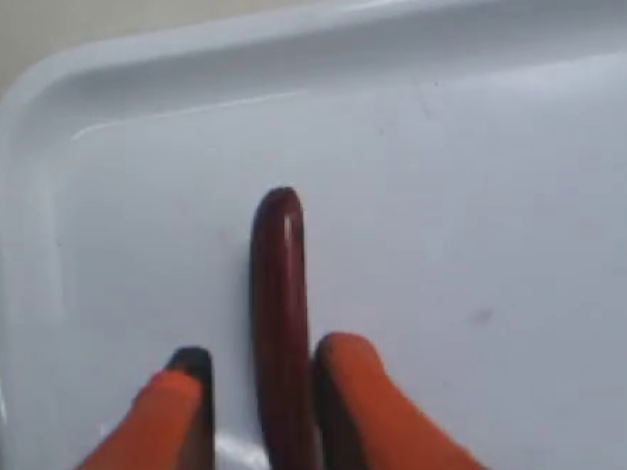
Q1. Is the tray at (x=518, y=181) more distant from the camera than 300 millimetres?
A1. no

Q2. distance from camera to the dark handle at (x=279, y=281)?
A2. Maybe 145 millimetres.

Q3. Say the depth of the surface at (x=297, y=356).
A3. Around 145 millimetres.

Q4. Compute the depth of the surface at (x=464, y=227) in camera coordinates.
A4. 161 millimetres.

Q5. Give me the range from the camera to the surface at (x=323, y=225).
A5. Close to 165 millimetres.

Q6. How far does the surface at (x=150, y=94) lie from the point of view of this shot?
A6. It's roughly 168 millimetres from the lens.

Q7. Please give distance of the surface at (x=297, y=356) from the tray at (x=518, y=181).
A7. I get 63 millimetres.

